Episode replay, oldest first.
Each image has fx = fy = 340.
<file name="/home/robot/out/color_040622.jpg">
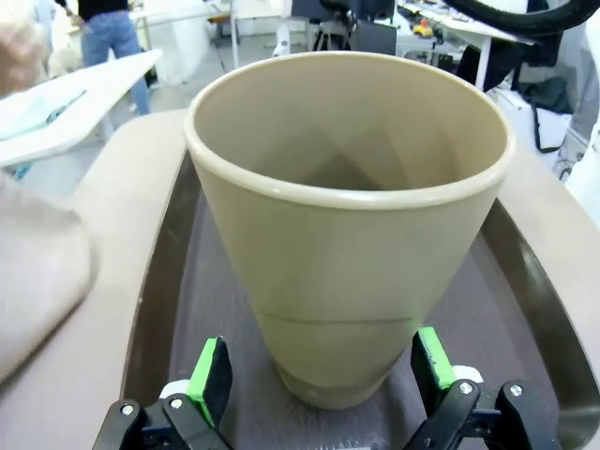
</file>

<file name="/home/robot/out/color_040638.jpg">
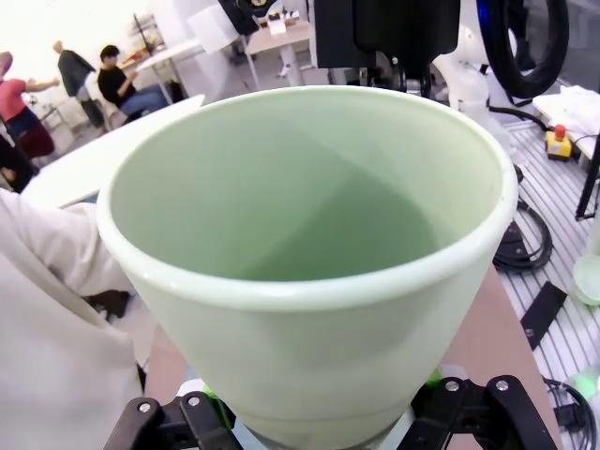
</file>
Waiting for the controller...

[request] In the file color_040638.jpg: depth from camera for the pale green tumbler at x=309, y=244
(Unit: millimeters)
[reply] 134 mm.
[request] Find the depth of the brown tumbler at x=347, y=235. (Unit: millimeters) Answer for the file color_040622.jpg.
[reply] 63 mm.
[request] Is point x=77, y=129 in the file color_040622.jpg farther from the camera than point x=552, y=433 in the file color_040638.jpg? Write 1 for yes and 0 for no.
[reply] 1
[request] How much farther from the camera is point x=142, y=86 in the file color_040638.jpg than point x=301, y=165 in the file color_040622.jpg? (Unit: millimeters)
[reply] 3382 mm.
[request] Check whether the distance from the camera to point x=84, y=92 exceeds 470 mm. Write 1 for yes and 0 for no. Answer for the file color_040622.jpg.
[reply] 1
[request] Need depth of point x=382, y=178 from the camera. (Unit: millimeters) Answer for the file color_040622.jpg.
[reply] 126 mm.
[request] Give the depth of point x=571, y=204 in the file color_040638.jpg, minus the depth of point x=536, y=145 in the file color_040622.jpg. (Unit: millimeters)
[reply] -941 mm.
